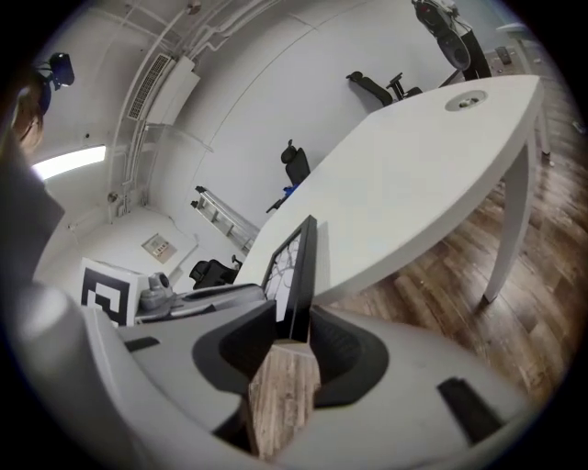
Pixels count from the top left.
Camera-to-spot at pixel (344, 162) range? 330mm.
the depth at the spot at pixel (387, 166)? 162mm.
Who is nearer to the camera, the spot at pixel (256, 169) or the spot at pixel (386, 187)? The spot at pixel (386, 187).
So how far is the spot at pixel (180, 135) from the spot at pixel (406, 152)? 3031mm.
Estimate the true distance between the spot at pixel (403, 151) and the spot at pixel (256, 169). 2194mm.
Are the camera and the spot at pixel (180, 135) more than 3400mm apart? No.
